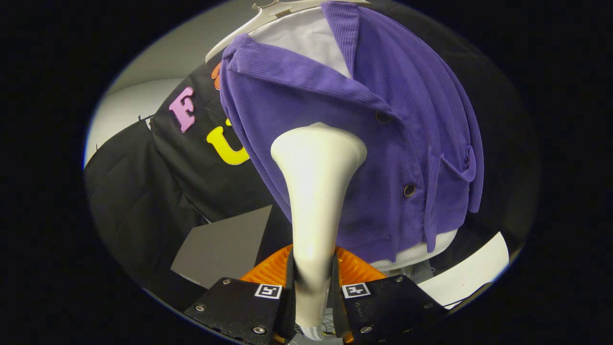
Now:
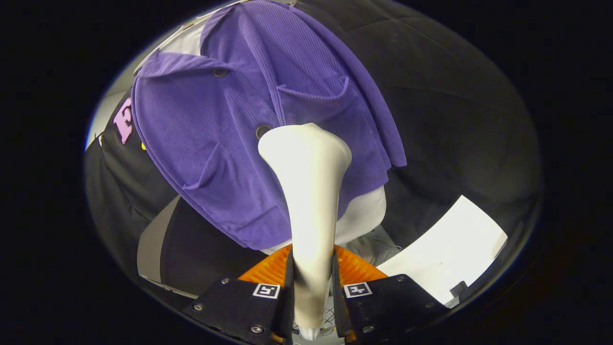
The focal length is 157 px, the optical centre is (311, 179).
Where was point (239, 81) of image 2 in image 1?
[405, 138]
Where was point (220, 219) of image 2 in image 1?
hidden
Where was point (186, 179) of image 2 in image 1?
hidden
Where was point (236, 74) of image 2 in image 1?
[404, 130]
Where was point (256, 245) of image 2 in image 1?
hidden
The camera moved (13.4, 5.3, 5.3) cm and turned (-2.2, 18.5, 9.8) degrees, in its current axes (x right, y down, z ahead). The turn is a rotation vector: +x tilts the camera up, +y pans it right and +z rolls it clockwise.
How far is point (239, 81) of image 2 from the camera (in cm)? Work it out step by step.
Same point in image 1: (405, 138)
Lens distortion: too large to triangulate
Depth ≈ 13.7 cm
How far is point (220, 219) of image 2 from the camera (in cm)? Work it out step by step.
Same point in image 1: hidden, so can't triangulate
Depth ≈ 25.7 cm
